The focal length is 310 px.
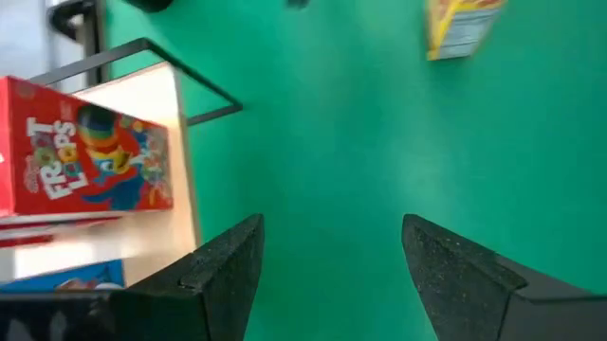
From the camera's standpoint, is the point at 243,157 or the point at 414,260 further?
the point at 243,157

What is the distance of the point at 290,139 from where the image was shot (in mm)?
395

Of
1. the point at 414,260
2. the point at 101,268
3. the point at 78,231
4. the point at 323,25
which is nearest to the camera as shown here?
the point at 414,260

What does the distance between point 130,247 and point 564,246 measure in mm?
424

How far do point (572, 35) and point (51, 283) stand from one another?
0.54 metres

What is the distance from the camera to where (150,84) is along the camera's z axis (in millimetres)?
277

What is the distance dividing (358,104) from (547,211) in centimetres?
23.6

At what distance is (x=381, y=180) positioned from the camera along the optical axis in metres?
0.36

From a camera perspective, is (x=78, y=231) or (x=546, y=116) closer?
(x=78, y=231)

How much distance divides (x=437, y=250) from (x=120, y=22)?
57.4 cm

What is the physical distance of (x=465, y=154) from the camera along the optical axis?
0.34m

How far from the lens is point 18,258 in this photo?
0.29 metres

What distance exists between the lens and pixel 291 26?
1.348ft

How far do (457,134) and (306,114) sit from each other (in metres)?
0.18

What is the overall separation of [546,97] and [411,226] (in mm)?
341

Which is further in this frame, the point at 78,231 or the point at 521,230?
the point at 521,230

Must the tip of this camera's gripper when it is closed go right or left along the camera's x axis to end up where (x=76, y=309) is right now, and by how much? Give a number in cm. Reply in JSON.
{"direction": "left", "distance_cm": 3.7}

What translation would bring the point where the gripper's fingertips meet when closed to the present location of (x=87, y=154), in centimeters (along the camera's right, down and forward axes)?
(-14.6, -3.1, 8.0)

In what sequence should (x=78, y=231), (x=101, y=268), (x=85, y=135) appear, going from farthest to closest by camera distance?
1. (x=78, y=231)
2. (x=101, y=268)
3. (x=85, y=135)

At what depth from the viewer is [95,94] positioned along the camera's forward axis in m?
0.29

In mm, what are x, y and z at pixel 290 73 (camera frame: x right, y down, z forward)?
(-20, -132, 404)

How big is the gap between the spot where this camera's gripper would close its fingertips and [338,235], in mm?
268

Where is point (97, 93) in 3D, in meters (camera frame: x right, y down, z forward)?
(-0.199, -0.076, 0.289)

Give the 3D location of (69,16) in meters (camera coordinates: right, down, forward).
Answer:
(-0.368, -0.245, 0.473)

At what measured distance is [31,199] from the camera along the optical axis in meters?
0.15

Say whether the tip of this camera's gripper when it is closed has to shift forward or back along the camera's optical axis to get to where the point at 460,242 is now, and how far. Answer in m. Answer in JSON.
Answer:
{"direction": "back", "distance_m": 0.029}

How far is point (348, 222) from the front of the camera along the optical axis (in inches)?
14.50
